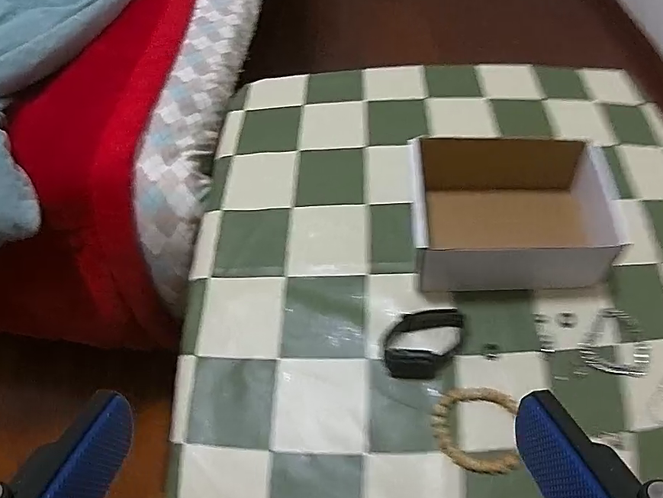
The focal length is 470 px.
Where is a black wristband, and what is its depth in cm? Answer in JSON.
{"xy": [408, 363], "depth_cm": 35.9}
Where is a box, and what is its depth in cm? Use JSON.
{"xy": [506, 211], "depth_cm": 44.0}
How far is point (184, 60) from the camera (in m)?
0.630
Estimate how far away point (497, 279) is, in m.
0.383
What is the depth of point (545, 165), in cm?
42.0
